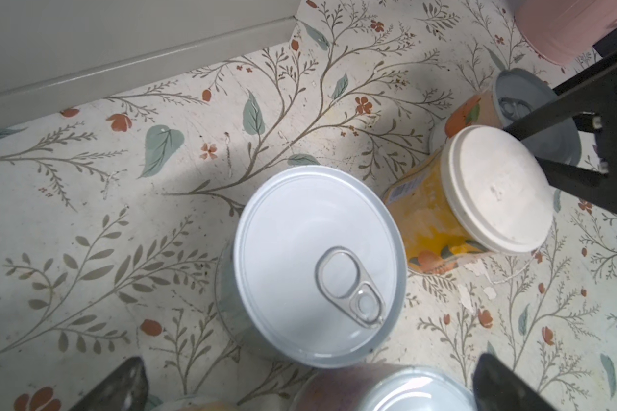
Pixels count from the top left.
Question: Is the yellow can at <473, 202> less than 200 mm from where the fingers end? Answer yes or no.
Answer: yes

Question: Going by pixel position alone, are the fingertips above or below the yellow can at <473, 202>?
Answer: below

